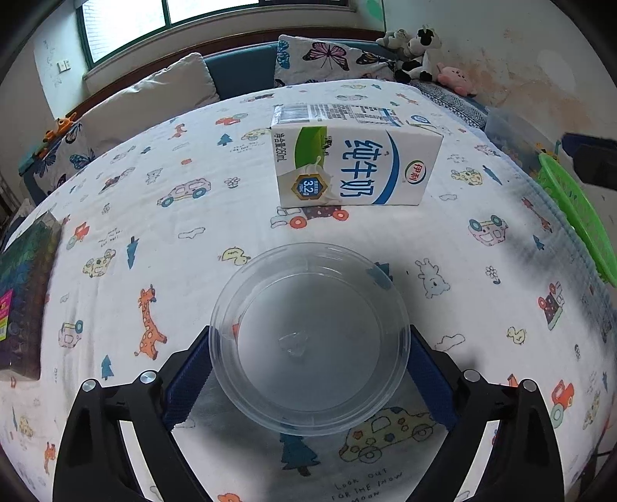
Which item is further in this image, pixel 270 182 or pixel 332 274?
pixel 270 182

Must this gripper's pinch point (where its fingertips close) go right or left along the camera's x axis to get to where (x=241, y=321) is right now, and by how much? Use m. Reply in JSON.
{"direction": "left", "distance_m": 0.035}

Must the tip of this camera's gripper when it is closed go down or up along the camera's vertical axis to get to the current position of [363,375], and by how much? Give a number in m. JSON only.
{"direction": "down", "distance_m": 0.020}

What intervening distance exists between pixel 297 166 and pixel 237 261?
69mm

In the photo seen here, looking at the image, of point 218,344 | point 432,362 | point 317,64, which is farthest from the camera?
point 317,64

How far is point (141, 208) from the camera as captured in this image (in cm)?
18.1

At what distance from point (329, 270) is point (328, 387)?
6.3cm

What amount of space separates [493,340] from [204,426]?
0.172 metres

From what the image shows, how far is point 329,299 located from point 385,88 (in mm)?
429

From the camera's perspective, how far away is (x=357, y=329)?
11.7cm

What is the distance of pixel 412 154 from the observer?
12.6cm

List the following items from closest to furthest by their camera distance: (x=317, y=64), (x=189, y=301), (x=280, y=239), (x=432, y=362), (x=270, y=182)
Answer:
(x=432, y=362)
(x=189, y=301)
(x=280, y=239)
(x=270, y=182)
(x=317, y=64)

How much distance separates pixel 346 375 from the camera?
0.105 meters

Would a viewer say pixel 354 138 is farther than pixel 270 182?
No

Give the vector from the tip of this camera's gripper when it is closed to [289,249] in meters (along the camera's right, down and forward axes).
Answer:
(-0.010, -0.042, 0.005)

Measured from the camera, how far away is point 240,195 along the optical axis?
6.99 inches

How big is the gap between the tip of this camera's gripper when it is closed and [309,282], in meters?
0.024

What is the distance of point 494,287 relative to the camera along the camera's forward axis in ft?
0.416

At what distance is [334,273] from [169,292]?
10.5 cm

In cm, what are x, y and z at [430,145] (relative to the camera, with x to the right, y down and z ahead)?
(7.5, -7.1, 11.8)

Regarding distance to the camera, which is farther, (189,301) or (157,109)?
(157,109)

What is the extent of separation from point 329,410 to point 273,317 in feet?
0.183

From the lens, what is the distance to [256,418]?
92 mm

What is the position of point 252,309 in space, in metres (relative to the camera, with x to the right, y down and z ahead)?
(-0.030, 0.025, 0.124)

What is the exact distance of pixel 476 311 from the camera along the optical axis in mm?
119

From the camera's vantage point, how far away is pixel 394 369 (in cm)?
10.1

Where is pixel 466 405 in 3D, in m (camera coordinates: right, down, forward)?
(0.050, 0.045, 0.052)
